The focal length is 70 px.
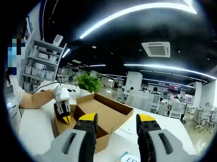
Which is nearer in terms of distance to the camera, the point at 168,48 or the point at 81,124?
the point at 81,124

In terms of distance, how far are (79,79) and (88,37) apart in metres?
2.53

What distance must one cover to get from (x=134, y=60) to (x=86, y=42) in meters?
2.57

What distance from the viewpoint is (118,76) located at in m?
4.91

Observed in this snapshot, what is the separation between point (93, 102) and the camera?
0.43 metres

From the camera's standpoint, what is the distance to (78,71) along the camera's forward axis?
5.02 meters

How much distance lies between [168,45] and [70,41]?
13.513ft

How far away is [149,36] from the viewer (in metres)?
1.68

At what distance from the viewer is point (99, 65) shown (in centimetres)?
494.2

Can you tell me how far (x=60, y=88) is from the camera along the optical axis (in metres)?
0.25

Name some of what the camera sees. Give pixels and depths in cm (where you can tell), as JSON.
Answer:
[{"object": "white table", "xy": [33, 128]}, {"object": "box", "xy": [113, 116], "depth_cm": 30.8}, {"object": "potted plant", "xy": [88, 84], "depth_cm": 79.6}]

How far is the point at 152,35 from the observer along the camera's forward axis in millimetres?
1574

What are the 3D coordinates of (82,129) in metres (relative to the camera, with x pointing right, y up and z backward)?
(-0.037, -0.054, -0.062)

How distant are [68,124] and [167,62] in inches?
147.06

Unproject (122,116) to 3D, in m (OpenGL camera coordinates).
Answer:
(0.037, -0.159, -0.306)

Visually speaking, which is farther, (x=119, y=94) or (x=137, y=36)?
(x=119, y=94)

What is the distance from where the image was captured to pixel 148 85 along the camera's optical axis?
473.8cm

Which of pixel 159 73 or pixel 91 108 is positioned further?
pixel 159 73
